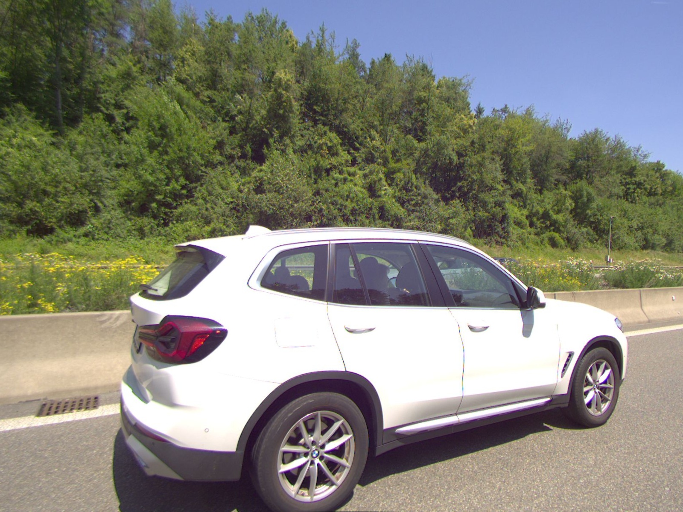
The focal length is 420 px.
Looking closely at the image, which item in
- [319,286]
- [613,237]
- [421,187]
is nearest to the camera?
[319,286]

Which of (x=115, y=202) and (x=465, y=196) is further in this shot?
(x=465, y=196)

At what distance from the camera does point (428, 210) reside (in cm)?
4149

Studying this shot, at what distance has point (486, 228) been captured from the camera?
51569 mm

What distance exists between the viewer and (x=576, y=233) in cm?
5219

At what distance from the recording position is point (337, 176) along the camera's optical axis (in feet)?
136

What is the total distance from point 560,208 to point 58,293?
2382 inches

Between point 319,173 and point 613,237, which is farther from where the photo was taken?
point 613,237

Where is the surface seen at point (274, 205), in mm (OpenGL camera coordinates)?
(-4999, 3631, -31755)

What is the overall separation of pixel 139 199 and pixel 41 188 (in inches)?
236

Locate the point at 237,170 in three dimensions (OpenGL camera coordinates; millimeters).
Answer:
(-9584, 7618, -39455)

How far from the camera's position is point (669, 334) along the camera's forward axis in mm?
8376

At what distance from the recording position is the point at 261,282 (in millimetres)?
3449

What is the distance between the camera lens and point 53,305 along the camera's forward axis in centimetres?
193

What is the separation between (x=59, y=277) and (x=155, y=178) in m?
31.2

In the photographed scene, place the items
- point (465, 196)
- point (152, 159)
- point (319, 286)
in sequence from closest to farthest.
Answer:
point (319, 286) → point (152, 159) → point (465, 196)

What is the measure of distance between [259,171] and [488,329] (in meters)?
31.4

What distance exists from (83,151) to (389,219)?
25.4 m

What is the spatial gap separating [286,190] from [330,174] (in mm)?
10486

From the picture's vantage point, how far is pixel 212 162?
3776 centimetres

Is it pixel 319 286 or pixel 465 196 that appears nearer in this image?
pixel 319 286

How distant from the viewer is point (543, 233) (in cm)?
5211

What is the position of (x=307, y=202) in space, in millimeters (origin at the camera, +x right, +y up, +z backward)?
(-2751, 4189, -34086)
